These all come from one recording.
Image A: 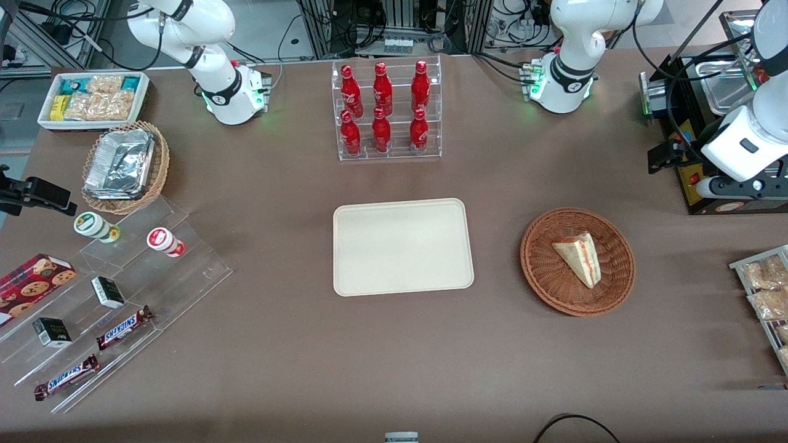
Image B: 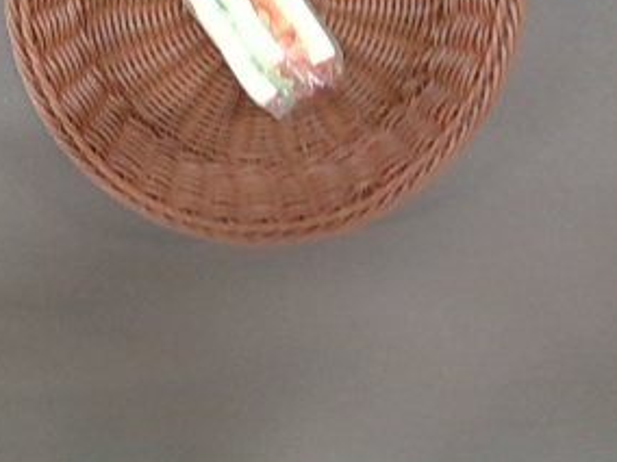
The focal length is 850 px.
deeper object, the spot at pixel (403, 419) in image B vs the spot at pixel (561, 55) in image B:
The spot at pixel (403, 419) in image B.
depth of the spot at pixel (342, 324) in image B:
613 mm.
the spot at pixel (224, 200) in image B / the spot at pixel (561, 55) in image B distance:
234 mm.
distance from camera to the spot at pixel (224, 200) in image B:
533 mm.
